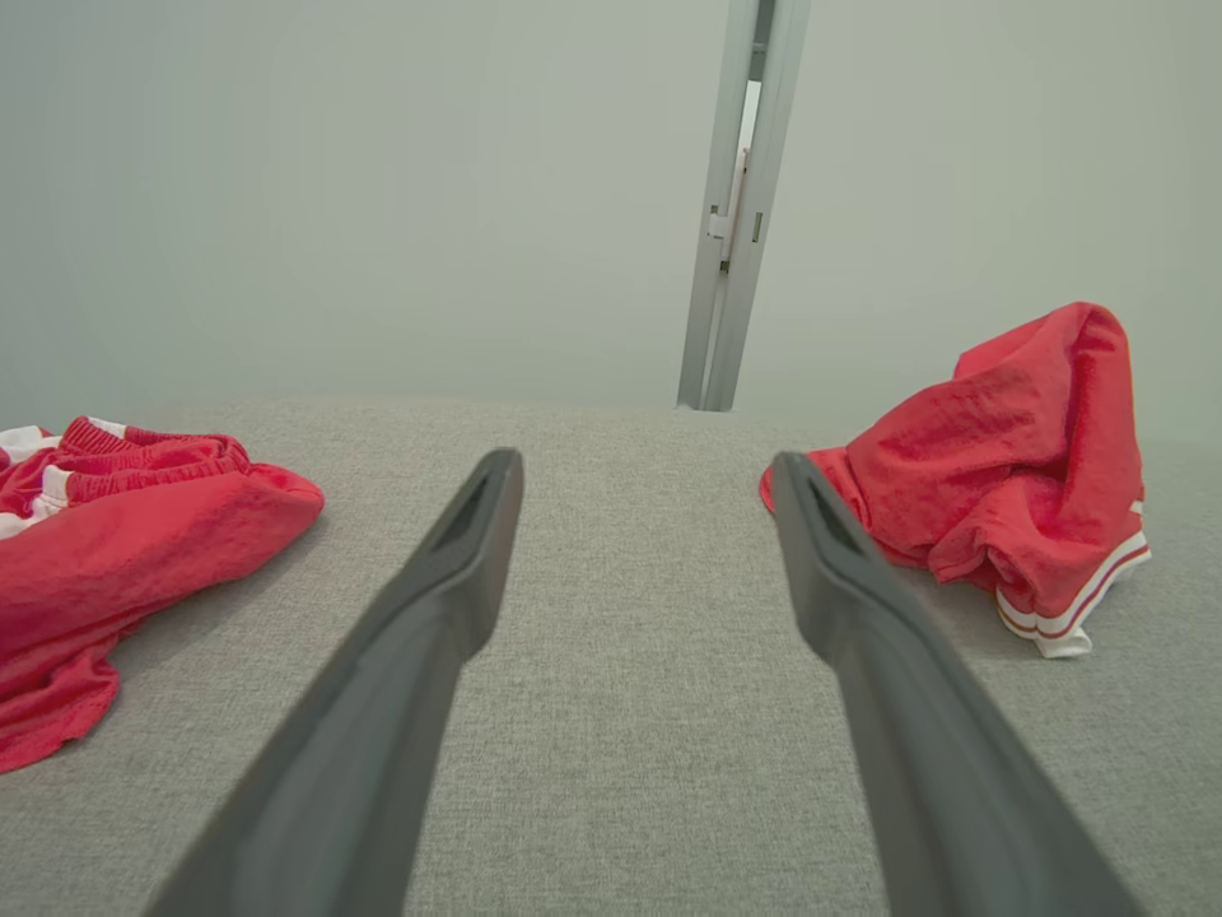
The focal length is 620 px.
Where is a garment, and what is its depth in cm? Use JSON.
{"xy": [1011, 459], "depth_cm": 29.4}
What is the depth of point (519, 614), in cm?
28.6
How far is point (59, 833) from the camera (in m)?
0.189
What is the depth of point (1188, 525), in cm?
42.8
